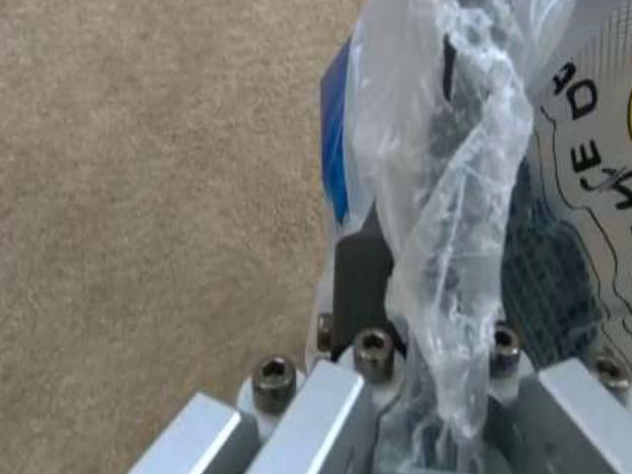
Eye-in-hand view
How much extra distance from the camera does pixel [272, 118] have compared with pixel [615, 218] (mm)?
231mm more distance.
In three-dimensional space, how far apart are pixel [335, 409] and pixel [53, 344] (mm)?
Around 360mm.
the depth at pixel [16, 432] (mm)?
Somewhere near 366mm.
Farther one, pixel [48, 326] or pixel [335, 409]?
Pixel [48, 326] is further away.
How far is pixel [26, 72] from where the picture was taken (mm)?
The camera is 430mm from pixel [26, 72].
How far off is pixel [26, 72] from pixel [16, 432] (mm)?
roughly 218mm
